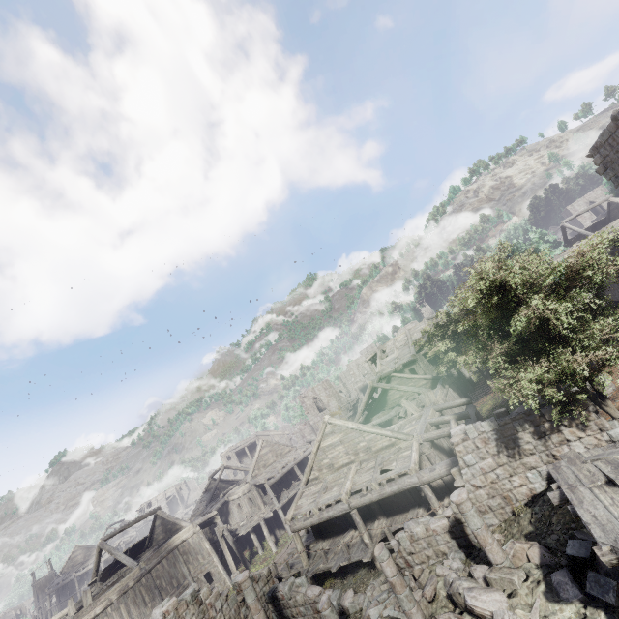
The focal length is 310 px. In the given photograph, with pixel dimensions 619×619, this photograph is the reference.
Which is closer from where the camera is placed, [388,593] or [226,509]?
[388,593]

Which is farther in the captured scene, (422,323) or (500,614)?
(422,323)

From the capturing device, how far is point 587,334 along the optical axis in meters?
10.3

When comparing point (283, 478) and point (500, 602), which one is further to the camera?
point (283, 478)

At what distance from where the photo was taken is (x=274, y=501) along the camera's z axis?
3097 cm

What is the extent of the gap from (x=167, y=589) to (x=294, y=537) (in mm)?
13009

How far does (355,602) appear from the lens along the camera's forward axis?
14.0m

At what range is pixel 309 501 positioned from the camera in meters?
18.6

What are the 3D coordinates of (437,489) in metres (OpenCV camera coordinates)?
(6.75, 9.50, 16.30)

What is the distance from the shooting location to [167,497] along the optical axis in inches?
3110

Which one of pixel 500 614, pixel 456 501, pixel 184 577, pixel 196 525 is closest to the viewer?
pixel 500 614

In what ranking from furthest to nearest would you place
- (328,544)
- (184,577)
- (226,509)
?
1. (226,509)
2. (184,577)
3. (328,544)

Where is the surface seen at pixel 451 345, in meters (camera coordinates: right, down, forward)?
(12.07, 3.09, 26.38)

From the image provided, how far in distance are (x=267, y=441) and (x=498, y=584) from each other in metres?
31.9

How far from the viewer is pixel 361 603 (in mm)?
13961

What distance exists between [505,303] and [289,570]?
62.0 feet

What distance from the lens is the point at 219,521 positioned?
28.3m

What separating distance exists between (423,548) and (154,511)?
27094 millimetres

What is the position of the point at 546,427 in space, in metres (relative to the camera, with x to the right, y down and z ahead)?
(8.33, 4.12, 10.86)

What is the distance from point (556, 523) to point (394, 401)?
873 inches

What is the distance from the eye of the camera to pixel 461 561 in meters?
11.6

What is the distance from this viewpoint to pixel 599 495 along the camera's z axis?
6676 millimetres

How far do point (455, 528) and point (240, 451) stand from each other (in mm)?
52626
